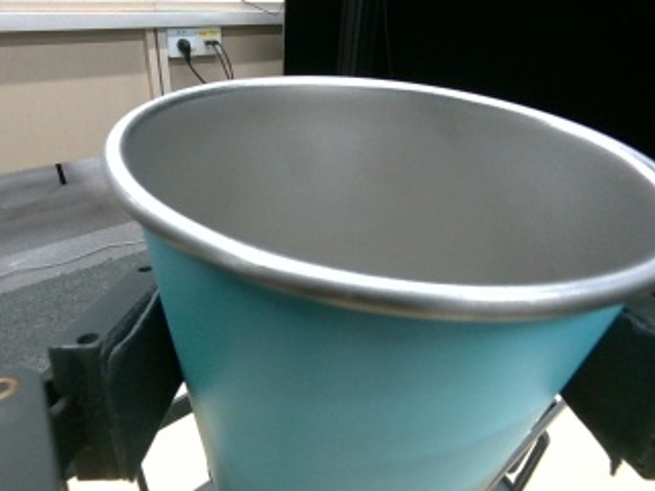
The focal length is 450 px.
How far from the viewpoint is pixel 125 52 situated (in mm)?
1301

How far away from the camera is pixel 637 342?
6.9 centimetres

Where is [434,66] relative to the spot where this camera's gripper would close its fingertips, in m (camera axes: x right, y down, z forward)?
(0.257, -0.451, 0.983)

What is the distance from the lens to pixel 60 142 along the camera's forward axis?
4.315 feet

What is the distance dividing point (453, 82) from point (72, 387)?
3.732 ft

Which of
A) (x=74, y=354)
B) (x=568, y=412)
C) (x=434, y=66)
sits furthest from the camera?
(x=434, y=66)

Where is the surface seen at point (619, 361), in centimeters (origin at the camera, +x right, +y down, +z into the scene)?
(4.8, 1.9, 7.3)

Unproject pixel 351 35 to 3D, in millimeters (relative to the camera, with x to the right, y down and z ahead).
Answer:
(65, -575, 1213)

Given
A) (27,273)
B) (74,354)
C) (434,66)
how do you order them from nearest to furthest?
(74,354)
(434,66)
(27,273)

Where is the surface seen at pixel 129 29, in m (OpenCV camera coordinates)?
(-0.572, -0.626, 1.277)

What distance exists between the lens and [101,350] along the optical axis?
0.210ft

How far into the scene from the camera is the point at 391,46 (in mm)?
1186

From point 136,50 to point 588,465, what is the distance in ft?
4.805

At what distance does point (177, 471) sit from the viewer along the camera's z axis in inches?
9.63

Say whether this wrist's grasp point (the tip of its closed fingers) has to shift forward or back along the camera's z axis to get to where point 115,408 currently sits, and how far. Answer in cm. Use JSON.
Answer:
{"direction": "back", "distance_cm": 4.7}

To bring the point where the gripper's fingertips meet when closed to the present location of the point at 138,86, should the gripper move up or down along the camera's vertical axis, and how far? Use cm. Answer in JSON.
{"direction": "up", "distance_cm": 50.2}

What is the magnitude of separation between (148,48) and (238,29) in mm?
308

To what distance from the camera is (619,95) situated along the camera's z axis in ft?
2.515

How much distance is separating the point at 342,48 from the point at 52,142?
89.4cm

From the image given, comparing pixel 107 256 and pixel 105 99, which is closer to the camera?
pixel 105 99

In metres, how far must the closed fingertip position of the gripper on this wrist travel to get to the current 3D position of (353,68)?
1.255

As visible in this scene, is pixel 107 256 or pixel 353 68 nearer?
pixel 353 68

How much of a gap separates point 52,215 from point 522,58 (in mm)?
1685

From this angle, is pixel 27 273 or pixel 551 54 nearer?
pixel 551 54

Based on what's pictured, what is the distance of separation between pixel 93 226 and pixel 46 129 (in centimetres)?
46.7

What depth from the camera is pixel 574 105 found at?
84.3 cm

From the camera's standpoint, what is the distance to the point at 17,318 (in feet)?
4.066
